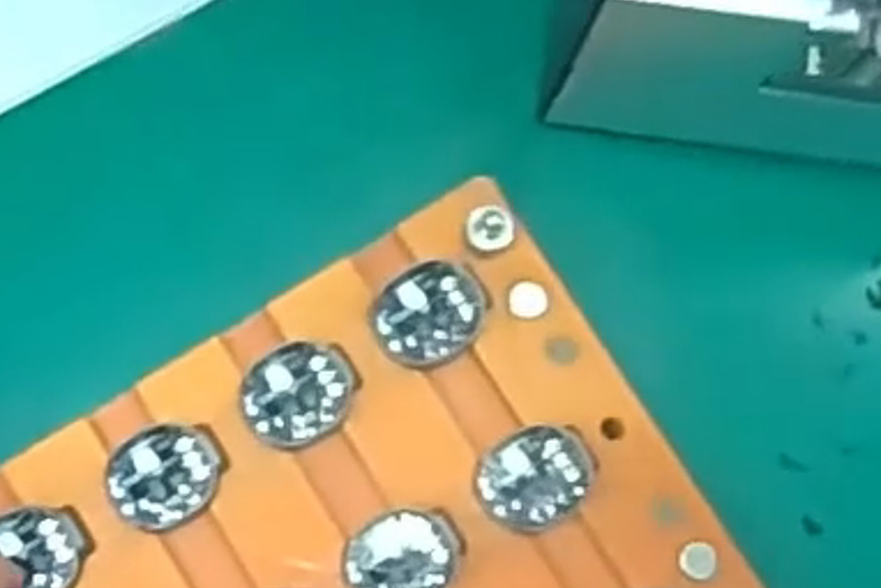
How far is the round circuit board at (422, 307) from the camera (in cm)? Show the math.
Edge pixels: (371, 312), (486, 312)
True size ≈ 2.9 cm
Size in pixels = 486 - 371 = 115 px
Focal length ≈ 1290 px
Distance from the camera = focal length · true size / size in pixels = 1290 · 2.9 / 115 = 32.5 cm
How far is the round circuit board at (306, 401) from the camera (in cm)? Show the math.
Edge pixels: (239, 392), (355, 392)
True size ≈ 3.0 cm
Size in pixels = 355 - 239 = 116 px
Distance from the camera = focal length · true size / size in pixels = 1290 · 3.0 / 116 = 33.4 cm
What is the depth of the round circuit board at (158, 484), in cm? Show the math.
Edge pixels: (105, 477), (221, 476)
True size ≈ 2.9 cm
Size in pixels = √((221 - 105)² + (477 - 476)²) = 116 px
Distance from the camera = focal length · true size / size in pixels = 1290 · 2.9 / 116 = 32.2 cm
